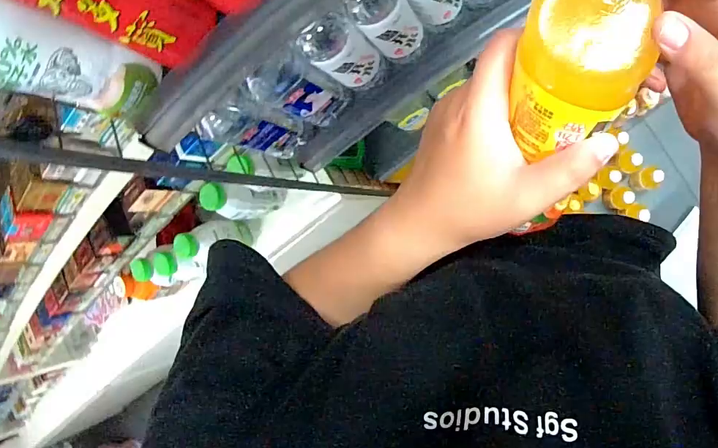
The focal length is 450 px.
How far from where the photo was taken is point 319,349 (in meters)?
0.292

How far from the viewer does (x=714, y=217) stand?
226 millimetres

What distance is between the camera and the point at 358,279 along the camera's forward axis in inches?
11.81

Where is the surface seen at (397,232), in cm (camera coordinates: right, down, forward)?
(2.3, 0.5, 27.2)

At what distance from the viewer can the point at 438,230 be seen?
249mm

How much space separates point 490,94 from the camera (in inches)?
8.38

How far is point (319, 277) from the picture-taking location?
0.329m

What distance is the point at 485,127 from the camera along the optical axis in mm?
216

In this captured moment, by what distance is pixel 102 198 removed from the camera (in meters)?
0.515

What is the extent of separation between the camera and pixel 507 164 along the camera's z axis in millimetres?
217
